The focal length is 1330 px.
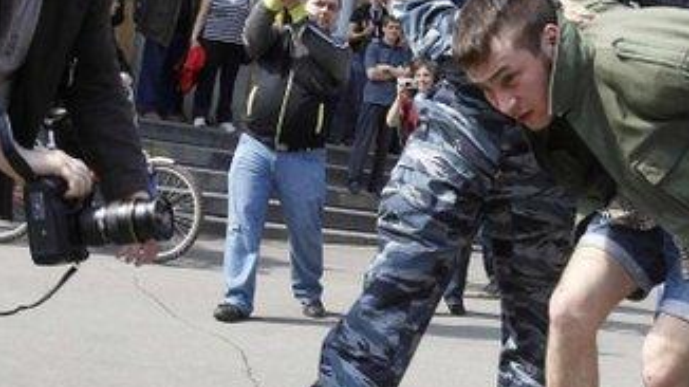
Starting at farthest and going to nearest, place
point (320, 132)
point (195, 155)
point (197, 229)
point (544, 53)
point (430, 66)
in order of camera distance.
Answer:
point (195, 155)
point (197, 229)
point (320, 132)
point (430, 66)
point (544, 53)

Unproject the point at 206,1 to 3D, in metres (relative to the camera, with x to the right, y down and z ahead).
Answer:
(-1.32, -1.84, 12.76)

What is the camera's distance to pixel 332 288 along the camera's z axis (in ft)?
30.3

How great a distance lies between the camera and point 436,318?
824 centimetres

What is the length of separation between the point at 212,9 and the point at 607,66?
9.88m

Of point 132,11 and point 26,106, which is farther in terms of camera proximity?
point 132,11

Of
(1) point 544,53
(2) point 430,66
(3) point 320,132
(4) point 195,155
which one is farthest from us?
(4) point 195,155

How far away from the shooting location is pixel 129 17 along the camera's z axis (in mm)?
14390

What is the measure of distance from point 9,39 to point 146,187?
1.81 feet

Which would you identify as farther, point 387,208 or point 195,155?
point 195,155

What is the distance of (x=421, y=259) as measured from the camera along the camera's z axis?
3.69m

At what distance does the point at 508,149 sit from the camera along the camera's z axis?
3.79 m

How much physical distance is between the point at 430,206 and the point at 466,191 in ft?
0.37

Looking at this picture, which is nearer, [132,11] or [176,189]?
[176,189]

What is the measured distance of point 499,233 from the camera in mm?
3934

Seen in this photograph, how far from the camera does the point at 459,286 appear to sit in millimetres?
8533

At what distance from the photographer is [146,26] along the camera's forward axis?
13.0m

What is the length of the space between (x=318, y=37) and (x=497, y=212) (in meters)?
4.04

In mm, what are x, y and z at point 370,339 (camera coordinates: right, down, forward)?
(73, 397, 3655)

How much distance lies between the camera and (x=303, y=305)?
7811 mm

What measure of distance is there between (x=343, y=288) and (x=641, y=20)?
627 centimetres

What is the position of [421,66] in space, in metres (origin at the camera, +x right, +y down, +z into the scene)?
(0.23, -0.38, 4.01)

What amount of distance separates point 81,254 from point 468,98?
3.82 ft
